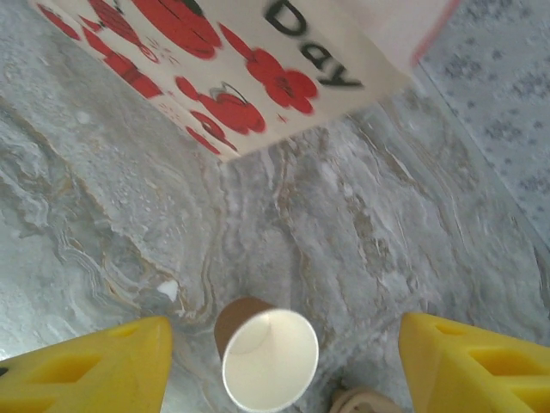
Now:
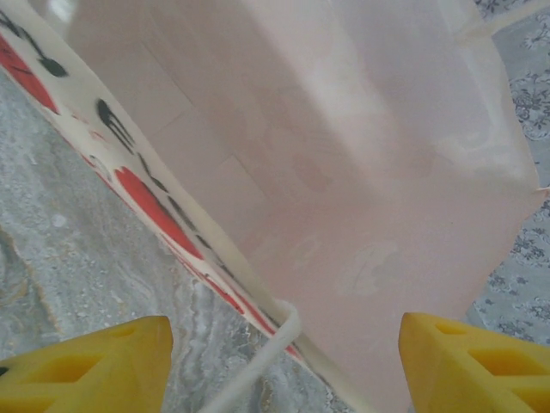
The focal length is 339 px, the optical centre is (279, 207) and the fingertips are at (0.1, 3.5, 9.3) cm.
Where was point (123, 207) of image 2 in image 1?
[138, 99]
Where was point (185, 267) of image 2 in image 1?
[208, 149]
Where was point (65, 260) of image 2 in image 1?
[98, 153]
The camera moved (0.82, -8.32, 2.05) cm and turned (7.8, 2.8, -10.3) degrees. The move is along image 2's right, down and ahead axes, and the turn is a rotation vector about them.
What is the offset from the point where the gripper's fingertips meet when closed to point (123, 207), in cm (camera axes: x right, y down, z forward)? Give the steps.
Match in image 1: (138, 99)
Lens distortion: small
Without the rotation = (138, 99) rotated by (-7.8, -2.8, 10.3) degrees = (141, 122)
Shift in y = 122 - 207 = -85 px
Pixels from centre = 122 - 207 = -85 px
Depth = (focal length · move down - pixels from centre · move ahead) / shift = (339 · (-8.32) - (-85) · 2.05) / (-85) = (-2820.48 - (-174.25)) / (-85) = -2646.23 / (-85) = 31.1 cm
Right of the camera ≈ -14.5 cm
Down from the camera ≈ 0.1 cm
From the fingertips = (right, down, depth) - fingertips = (-14.5, 0.1, 31.1) - (0.1, 3.5, 9.3) = (-14.6, -3.4, 21.8) cm
Would the fingertips close on that exact spot? no
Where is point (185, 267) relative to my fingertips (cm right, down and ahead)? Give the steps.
Match in image 1: (208, 149)
Lens distortion: small
Without the rotation = (208, 149) rotated by (-7.8, -2.8, 10.3) degrees = (199, 182)
Shift in y = 182 - 267 = -85 px
Pixels from centre = 182 - 207 = -25 px
Depth = (focal length · move down - pixels from centre · move ahead) / shift = (339 · (-8.32) - (-25) · 2.05) / (-85) = (-2820.48 - (-51.25)) / (-85) = -2769.23 / (-85) = 32.6 cm
Right of the camera = (x - centre x) · depth / focal length = (185 - 279) · 32.6 / 339 = -9.0 cm
Down from the camera = (y - centre y) · depth / focal length = (267 - 207) · 32.6 / 339 = 5.8 cm
From the fingertips = (right, down, depth) - fingertips = (-9.0, 5.8, 32.6) - (0.1, 3.5, 9.3) = (-9.1, 2.3, 23.3) cm
Would the fingertips close on that exact spot? no
